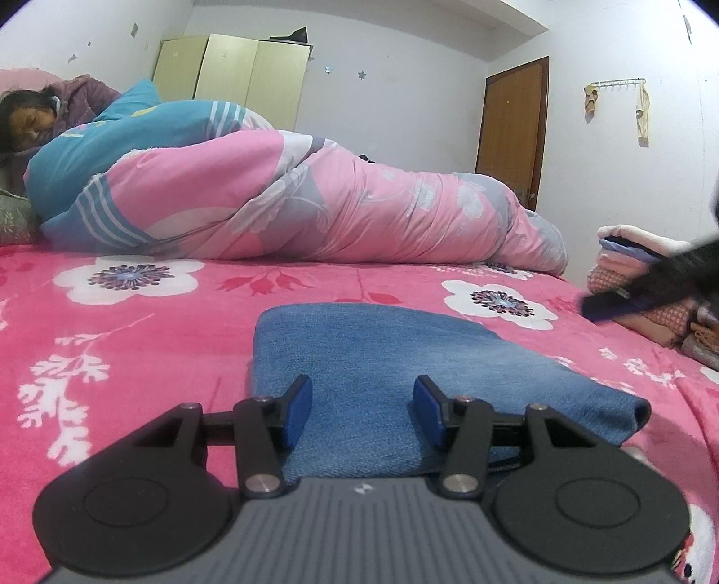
- the depth at pixel 374,437?
- The camera is 13 cm from pixel 374,437.
- Need depth of pixel 85,231 from the camera.
- I'd say 42 cm.
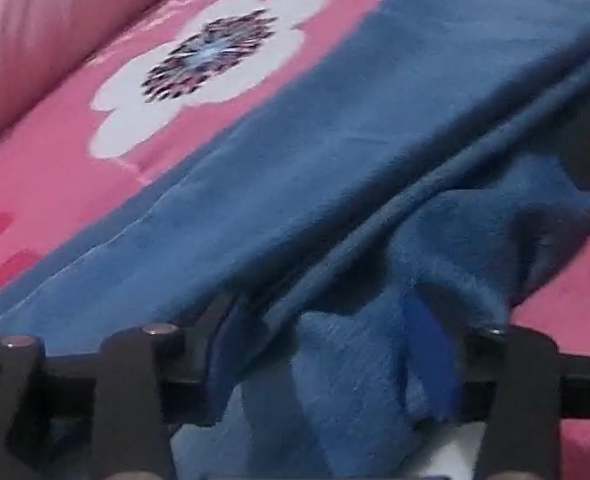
- the depth at pixel 527,15?
- The camera is 26 cm from pixel 527,15.
- Need depth of pixel 161,338 from the camera.
- I'd say 10 cm.
